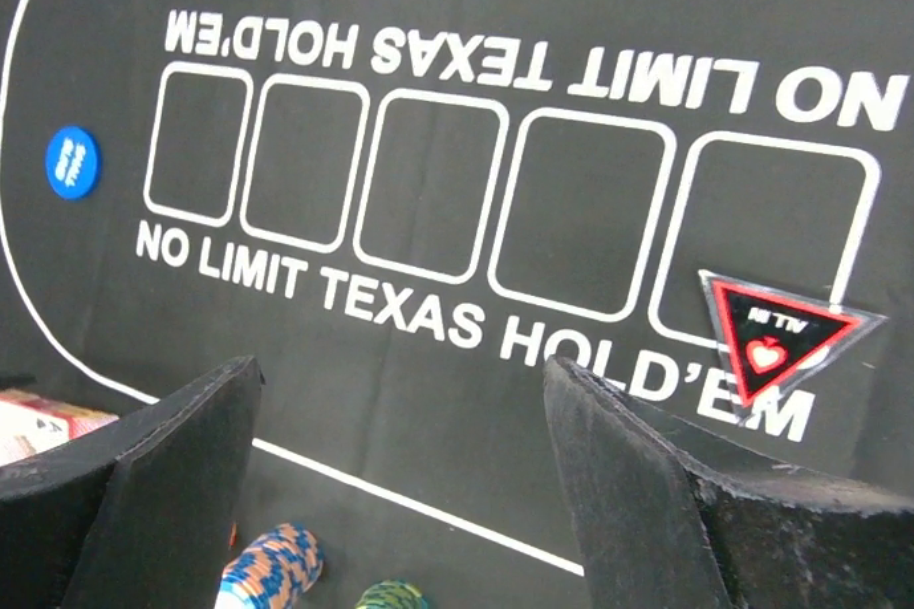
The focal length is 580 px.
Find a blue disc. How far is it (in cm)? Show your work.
Location: (74, 151)
Edges: (72, 126), (72, 199)
Size in the image = 199 - 126 = 73 px
Physical size ~ 5.0 cm
Distance from the camera = focal length * physical size / size in the image = 580 * 5.0 / 73 = 39.7 cm
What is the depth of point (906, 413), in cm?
23.5
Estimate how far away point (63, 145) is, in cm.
39.8
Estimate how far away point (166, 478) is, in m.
0.09
